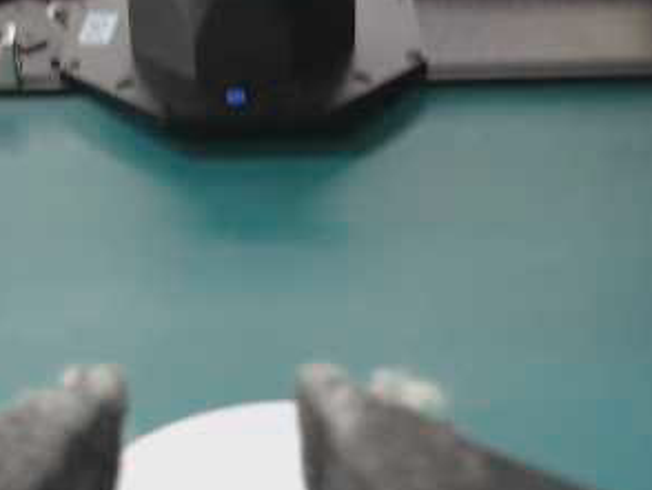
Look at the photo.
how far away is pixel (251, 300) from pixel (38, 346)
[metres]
roughly 0.10 m
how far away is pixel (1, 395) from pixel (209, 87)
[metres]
roughly 0.24 m
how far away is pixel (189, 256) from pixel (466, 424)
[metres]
roughly 0.17 m
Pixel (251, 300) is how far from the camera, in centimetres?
roughly 65 cm
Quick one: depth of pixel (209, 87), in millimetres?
roughly 764 mm
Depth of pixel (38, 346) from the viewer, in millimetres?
roughly 613 mm
